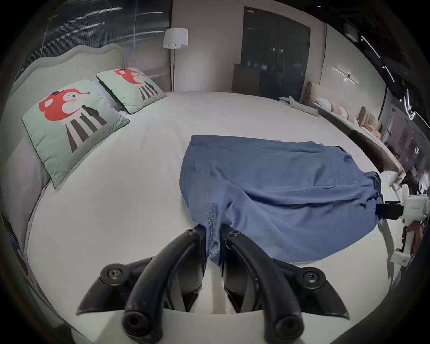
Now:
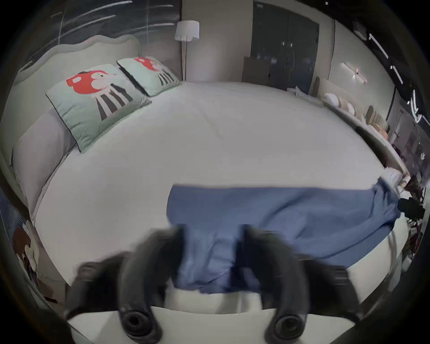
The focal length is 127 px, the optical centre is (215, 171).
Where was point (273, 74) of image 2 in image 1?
[263, 81]
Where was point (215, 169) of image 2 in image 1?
hidden
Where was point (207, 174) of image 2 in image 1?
hidden
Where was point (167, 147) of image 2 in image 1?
[133, 199]
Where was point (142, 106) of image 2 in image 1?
[118, 129]
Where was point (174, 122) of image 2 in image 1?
[145, 156]
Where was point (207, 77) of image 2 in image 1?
[196, 87]
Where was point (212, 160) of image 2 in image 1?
[184, 225]
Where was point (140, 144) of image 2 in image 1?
[106, 191]
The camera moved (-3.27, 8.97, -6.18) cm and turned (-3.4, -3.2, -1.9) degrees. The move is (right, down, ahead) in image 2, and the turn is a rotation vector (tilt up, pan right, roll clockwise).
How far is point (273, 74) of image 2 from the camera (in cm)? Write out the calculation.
Same point in image 1: (263, 81)
Lens distortion: too large to triangulate
Depth ≈ 194.0 cm
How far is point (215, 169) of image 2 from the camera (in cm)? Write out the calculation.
Same point in image 1: hidden, so can't triangulate
Depth ≈ 22.6 cm
